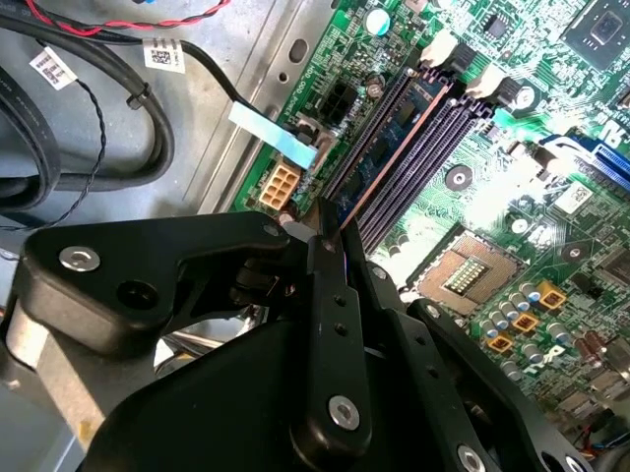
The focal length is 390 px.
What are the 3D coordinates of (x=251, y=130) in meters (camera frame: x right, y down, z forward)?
(-0.023, -0.039, 0.146)

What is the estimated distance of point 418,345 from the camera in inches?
3.47

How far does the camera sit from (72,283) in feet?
0.205

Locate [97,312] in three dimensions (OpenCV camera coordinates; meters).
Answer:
(-0.034, 0.012, 0.062)

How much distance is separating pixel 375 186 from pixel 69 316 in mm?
131

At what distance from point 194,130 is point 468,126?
11.7 cm

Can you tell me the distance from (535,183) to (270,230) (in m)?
0.128

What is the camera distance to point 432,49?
130 mm

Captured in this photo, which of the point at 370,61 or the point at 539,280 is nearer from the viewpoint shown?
the point at 370,61

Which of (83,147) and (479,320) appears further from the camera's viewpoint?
(479,320)

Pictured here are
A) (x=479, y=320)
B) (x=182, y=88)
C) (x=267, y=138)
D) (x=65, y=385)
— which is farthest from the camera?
(x=479, y=320)

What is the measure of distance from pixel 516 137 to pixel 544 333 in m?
0.121

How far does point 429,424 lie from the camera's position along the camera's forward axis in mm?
68

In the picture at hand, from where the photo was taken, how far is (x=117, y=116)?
172 mm

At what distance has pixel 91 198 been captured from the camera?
191 millimetres

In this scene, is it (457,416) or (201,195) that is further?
(201,195)

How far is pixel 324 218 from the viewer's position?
0.454 feet

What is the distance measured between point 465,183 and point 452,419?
0.404 ft

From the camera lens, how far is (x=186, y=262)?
8.3 cm

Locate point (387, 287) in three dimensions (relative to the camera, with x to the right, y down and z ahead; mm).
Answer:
(22, 16, 118)

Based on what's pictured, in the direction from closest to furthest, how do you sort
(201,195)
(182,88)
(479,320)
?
(182,88), (201,195), (479,320)

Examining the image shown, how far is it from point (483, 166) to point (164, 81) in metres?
0.141

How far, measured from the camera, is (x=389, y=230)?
178mm
